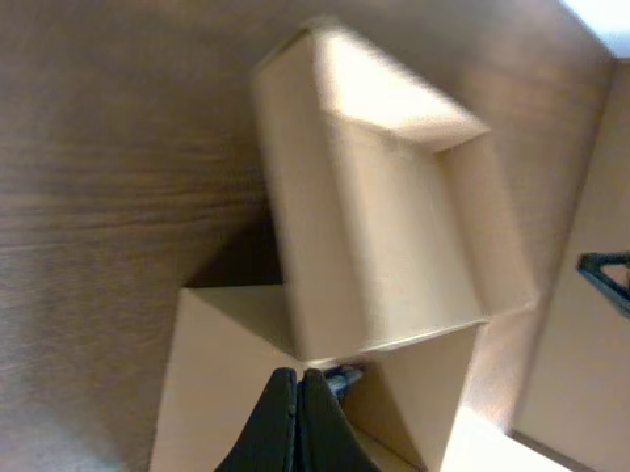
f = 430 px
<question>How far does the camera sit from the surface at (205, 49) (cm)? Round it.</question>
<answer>roughly 21 centimeters</answer>
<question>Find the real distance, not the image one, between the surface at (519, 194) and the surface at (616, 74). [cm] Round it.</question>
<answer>roughly 43 centimeters</answer>
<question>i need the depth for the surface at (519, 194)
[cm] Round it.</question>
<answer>roughly 59 centimeters</answer>
